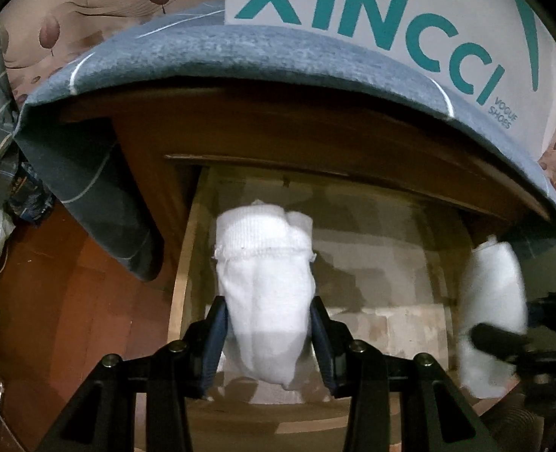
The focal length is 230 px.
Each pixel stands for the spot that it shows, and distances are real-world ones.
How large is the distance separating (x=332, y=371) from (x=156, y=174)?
16.7 centimetres

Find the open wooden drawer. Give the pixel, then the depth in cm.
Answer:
(377, 318), 24.6 cm

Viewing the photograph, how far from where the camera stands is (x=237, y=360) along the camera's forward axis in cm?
10.0

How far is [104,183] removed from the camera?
0.449ft

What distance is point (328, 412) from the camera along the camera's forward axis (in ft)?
0.50

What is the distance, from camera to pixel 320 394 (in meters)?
0.19

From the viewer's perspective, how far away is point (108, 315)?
404mm

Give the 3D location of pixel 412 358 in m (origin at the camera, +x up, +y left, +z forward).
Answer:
(-0.162, -0.171, 0.221)

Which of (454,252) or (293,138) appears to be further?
(454,252)

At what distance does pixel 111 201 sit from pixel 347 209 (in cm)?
28.7

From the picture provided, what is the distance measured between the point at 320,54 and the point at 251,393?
254 millimetres

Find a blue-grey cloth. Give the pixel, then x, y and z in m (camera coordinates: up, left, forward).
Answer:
(233, 53), at (0.047, 0.011, 0.049)

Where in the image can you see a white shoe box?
(403, 16)

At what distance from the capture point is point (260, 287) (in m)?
0.10

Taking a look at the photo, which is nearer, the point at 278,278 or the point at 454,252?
the point at 278,278

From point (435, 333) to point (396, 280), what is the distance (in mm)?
101

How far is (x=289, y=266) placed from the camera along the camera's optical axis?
0.10 metres

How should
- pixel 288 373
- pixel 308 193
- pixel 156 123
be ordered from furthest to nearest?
pixel 308 193, pixel 156 123, pixel 288 373

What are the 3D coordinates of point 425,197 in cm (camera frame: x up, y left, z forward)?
(2.6, -12.6, 16.8)

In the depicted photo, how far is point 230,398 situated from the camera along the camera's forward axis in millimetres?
179
